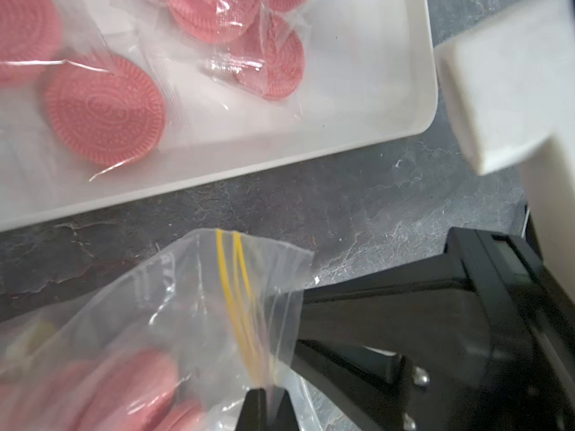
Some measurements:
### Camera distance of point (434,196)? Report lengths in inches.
11.1

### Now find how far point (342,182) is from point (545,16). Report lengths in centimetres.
15.1

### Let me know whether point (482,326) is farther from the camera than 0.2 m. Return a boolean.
false

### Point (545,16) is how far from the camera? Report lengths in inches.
2.7

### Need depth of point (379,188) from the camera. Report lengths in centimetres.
24.1

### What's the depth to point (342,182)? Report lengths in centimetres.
21.8

